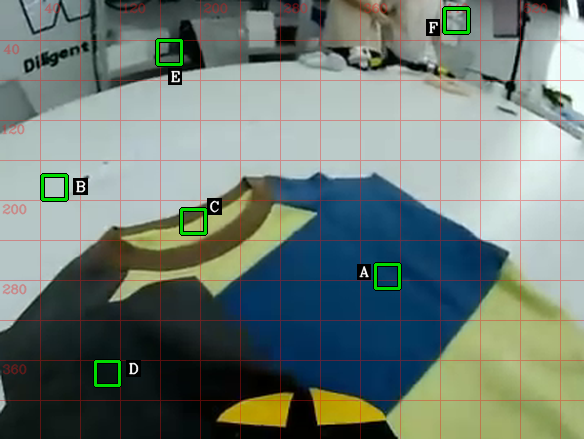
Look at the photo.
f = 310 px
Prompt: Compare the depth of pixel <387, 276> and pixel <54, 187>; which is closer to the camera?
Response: Between pixel <387, 276> and pixel <54, 187>, the one that comes first in depth is pixel <387, 276>.

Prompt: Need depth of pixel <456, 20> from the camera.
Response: The range from the camera to pixel <456, 20> is 132.4 in.

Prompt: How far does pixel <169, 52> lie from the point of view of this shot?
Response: The distance between the lens and pixel <169, 52> is 74.0 in.

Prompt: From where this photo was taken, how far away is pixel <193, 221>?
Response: From where the picture was taken, pixel <193, 221> is about 8.6 in away.

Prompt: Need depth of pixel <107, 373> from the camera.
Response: The distance between the lens and pixel <107, 373> is 4.5 in.

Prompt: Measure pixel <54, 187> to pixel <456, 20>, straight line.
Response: The actual distance between pixel <54, 187> and pixel <456, 20> is close to 198.8 in.

